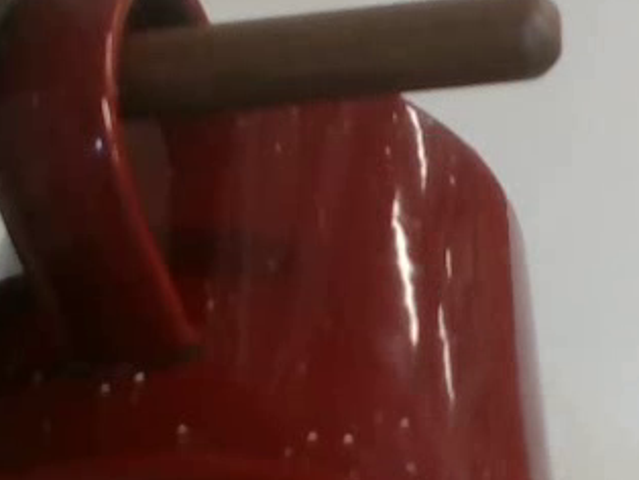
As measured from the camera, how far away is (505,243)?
0.186 m

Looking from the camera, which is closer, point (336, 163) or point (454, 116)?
point (336, 163)

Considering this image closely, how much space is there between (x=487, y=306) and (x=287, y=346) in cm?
3.7

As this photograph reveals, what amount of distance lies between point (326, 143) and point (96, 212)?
46 mm

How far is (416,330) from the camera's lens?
0.505ft

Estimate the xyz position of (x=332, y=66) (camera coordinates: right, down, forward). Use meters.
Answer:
(0.001, -0.019, 0.135)

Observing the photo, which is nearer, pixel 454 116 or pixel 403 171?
pixel 403 171

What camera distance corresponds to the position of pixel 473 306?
0.166m

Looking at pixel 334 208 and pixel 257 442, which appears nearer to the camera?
pixel 257 442

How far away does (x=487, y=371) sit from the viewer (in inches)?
6.30

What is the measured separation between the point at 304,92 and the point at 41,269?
0.115ft

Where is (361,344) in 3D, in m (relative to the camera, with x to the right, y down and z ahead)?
(0.005, 0.013, 0.148)

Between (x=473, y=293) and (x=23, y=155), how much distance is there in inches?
2.55

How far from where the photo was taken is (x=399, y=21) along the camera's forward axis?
133 millimetres

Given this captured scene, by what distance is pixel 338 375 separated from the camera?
5.62 inches

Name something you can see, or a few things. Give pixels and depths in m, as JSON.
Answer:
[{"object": "round peg", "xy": [344, 51], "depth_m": 0.135}, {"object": "handle", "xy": [82, 165], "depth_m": 0.132}]

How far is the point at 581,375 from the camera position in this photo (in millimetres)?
338

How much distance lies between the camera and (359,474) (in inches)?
5.16
